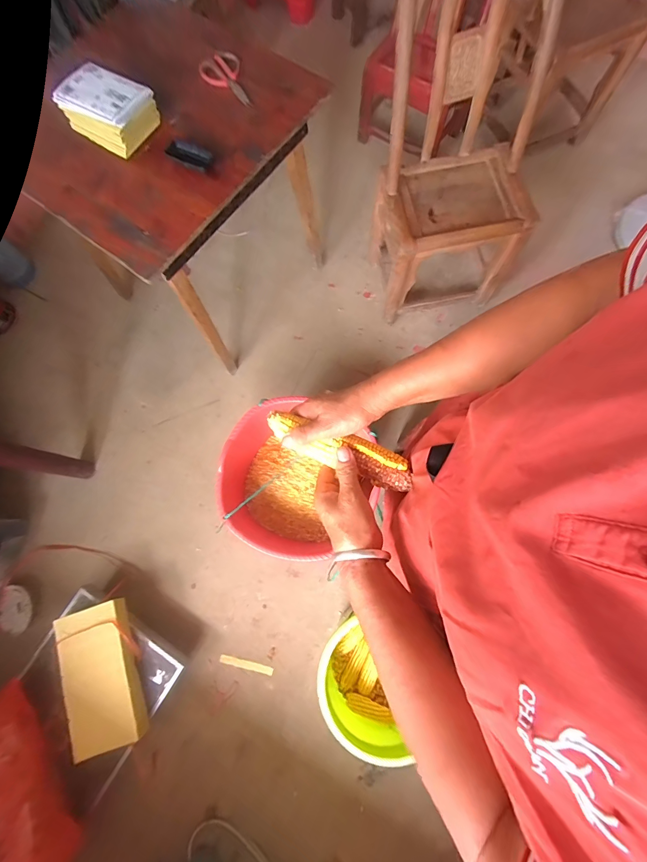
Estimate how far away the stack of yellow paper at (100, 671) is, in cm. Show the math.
Opposite edges: (90, 607), (113, 751)
True size ≈ 43.4 cm
Size in pixels = √((113 - 90)² + (751 - 607)²) = 146 px
Focal length ≈ 360 px
Depth = focal length × true size / size in pixels = 360 × 43.4 / 146 = 107.0 cm
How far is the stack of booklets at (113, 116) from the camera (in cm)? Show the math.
Opposite edges: (62, 81), (153, 132)
True size ≈ 24.7 cm
Size in pixels = √((153 - 62)² + (132 - 81)²) = 104 px
Depth = focal length × true size / size in pixels = 360 × 24.7 / 104 = 85.5 cm
